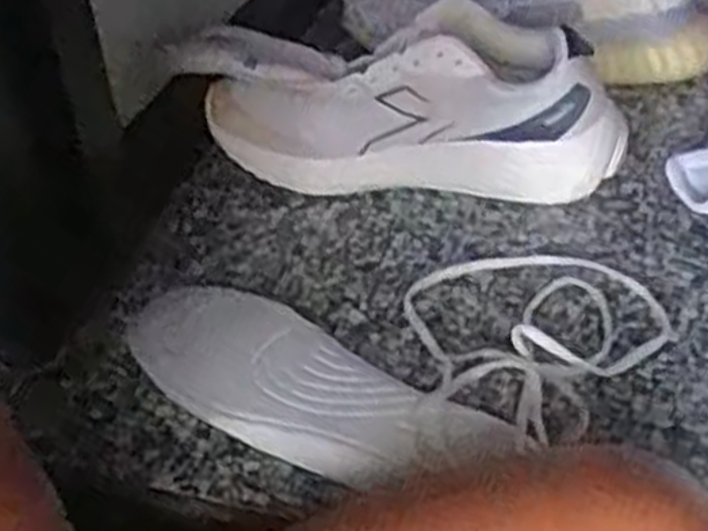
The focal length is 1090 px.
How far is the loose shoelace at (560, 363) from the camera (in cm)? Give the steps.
Edges: (412, 331), (674, 331)
True span ~ 15.1 cm
Span in pixels = 674 - 412 = 262 px
Depth = focal length * true span / span in pixels = 1090 * 15.1 / 262 = 62.8 cm
